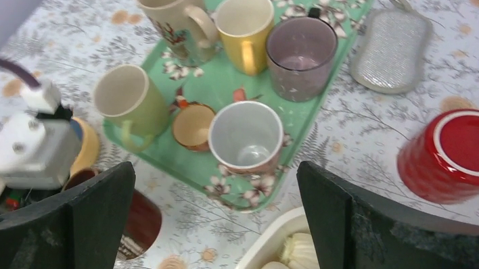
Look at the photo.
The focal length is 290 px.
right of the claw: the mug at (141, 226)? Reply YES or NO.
NO
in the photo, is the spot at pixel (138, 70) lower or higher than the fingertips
higher
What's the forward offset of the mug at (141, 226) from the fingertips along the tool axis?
0.026 m
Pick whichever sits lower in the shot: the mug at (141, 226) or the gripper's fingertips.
the mug at (141, 226)
